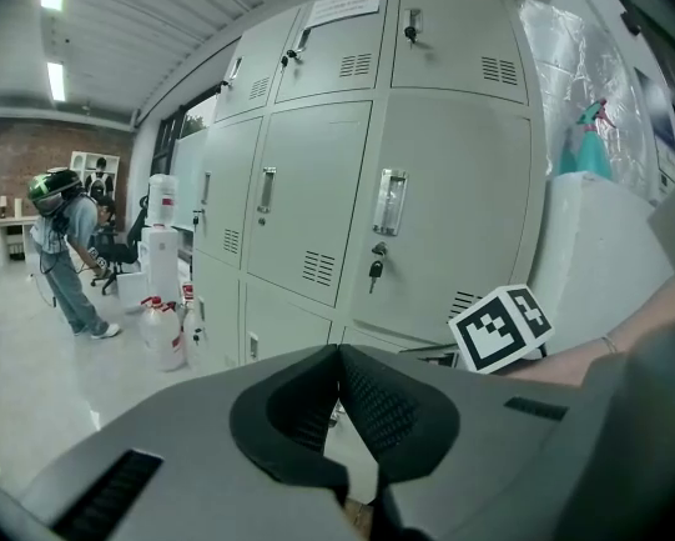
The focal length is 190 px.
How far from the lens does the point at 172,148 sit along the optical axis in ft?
7.262

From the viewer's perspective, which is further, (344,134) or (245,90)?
(245,90)

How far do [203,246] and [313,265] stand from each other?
0.464 m

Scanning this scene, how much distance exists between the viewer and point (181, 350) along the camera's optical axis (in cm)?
114.6

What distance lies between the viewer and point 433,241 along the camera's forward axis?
0.953 feet

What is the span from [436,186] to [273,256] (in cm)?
37.5

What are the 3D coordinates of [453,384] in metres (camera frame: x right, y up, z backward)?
(0.048, -0.048, -0.066)

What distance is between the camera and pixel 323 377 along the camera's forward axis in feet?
0.310

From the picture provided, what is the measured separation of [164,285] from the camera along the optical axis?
4.989 feet

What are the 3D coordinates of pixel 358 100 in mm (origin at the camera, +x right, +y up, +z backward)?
(44, 340, -294)

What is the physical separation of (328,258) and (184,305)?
56.42 inches

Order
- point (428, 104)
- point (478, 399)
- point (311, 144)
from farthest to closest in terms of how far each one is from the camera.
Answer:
point (311, 144) > point (428, 104) > point (478, 399)

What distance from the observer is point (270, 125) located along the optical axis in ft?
1.276

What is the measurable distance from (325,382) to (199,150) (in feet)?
9.887

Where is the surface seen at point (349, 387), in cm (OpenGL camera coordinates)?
(0.7, -6.6, -9.8)

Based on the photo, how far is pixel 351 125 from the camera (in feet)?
1.019

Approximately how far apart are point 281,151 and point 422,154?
31.4 cm

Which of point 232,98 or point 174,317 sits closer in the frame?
point 232,98

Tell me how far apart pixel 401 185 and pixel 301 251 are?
0.243 meters

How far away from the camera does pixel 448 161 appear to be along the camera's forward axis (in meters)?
0.257

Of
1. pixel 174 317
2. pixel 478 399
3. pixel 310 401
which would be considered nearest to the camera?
pixel 478 399

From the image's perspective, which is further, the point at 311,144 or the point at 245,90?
the point at 245,90

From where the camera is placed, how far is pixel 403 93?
258mm
